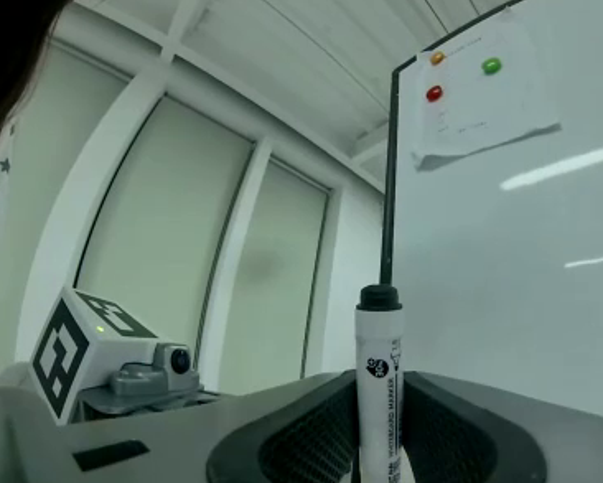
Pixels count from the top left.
Tell me which of the point at (458, 70) and the point at (322, 342) is more distant from the lens. the point at (322, 342)
So how far away from us is the point at (182, 228) in this picture? Give it in m. about 1.54 metres
is the point at (246, 165) further away than 0.9 metres from cam yes
The point at (297, 193) closer than the point at (177, 116)? no
Can you tell how far the point at (590, 223) is from the camera? Give it in m. about 0.11 metres
need distance the point at (458, 70) to the point at (246, 165)
Give it in m. about 1.63 metres
